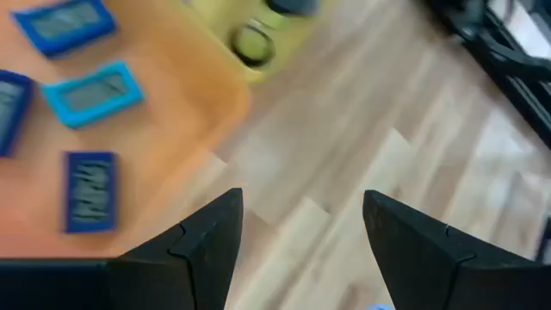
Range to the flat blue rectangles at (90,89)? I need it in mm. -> Approximately 223 mm.
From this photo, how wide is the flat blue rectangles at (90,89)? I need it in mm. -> Around 36 mm, I'd say.
